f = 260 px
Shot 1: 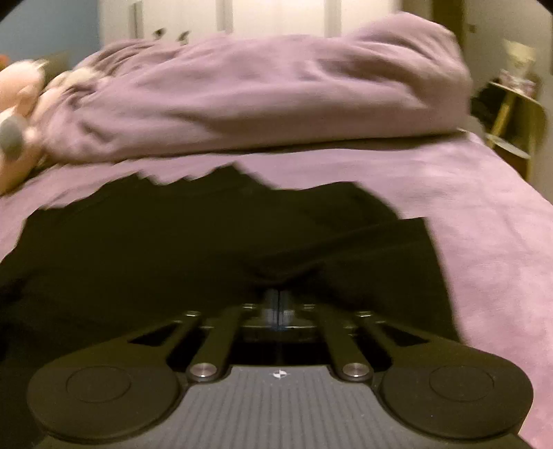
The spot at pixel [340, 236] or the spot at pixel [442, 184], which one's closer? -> spot at pixel [340, 236]
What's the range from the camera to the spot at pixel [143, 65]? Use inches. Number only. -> 21.0
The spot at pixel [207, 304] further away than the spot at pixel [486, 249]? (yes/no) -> no
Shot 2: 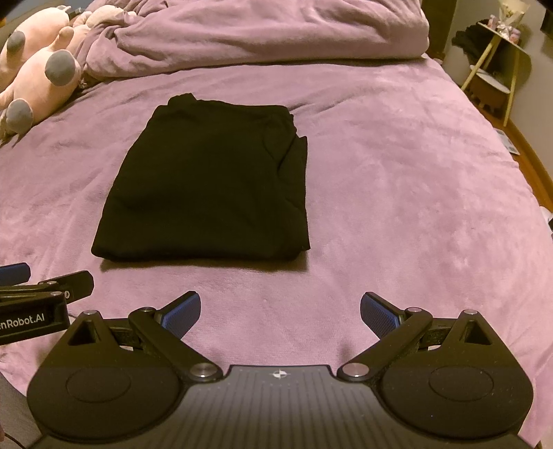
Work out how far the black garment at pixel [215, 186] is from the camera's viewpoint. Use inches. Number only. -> 9.9
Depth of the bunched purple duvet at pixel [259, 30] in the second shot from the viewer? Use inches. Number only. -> 17.4
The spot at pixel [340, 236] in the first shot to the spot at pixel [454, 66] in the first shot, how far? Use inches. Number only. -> 15.5
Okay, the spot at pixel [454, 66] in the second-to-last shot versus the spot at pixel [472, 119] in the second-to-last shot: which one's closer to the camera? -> spot at pixel [454, 66] in the second-to-last shot
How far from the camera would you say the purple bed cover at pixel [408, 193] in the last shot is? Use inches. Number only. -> 10.9
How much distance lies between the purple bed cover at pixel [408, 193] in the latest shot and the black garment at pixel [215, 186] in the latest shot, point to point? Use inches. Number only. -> 8.6
